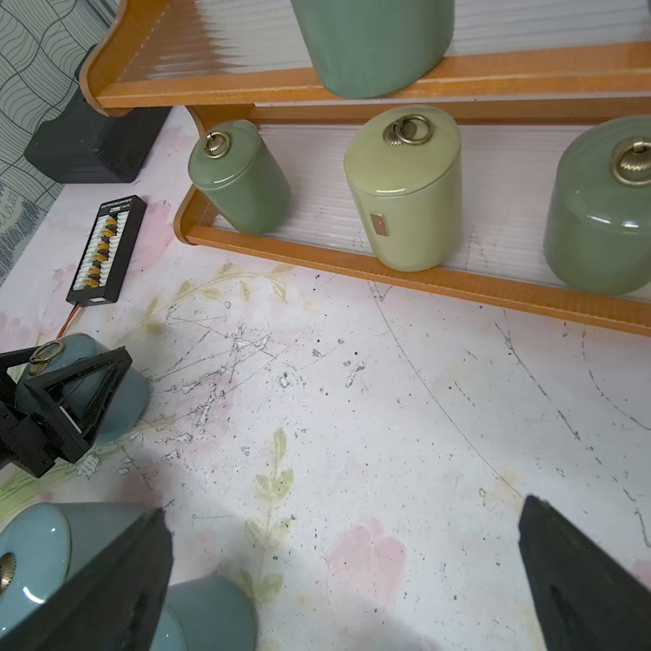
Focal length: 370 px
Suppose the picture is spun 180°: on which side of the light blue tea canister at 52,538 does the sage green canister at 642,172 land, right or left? Left.
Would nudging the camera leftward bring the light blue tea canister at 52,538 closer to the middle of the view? Yes.
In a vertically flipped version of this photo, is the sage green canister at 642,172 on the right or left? Right.
